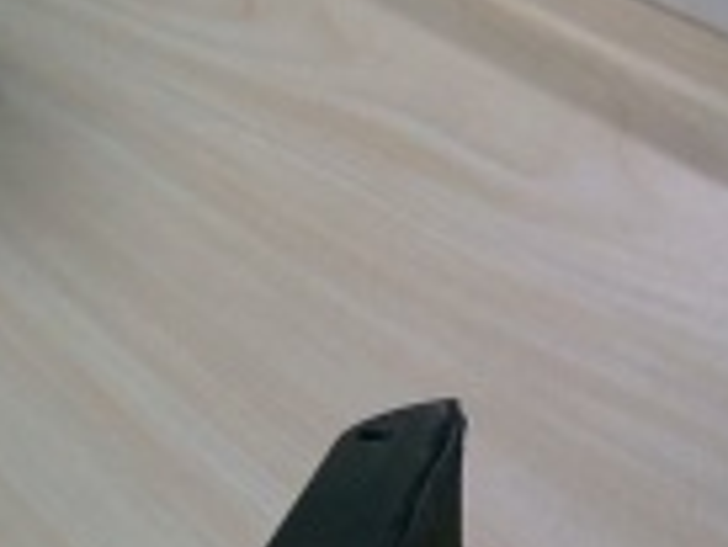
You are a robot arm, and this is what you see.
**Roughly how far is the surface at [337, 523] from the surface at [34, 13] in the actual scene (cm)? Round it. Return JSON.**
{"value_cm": 33}

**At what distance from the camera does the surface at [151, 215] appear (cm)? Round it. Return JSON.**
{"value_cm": 31}

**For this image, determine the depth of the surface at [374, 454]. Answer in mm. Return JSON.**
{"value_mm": 93}

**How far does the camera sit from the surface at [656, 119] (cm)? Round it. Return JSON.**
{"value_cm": 24}

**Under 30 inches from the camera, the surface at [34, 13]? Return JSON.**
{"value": true}

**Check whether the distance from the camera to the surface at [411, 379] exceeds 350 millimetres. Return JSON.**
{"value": false}

